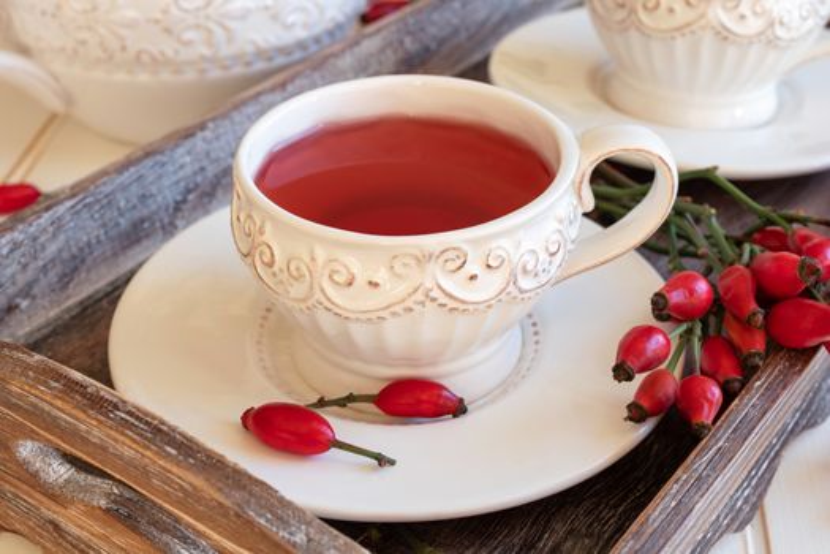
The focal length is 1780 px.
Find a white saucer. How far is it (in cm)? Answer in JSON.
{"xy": [446, 462], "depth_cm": 48.8}
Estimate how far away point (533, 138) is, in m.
0.534
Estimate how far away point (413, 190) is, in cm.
53.6
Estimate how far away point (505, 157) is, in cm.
54.1
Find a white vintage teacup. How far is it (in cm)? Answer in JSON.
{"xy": [430, 273], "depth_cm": 48.4}
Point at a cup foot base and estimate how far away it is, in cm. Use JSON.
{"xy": [377, 375], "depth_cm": 52.0}
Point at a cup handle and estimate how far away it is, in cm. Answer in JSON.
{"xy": [641, 212], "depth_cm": 52.9}
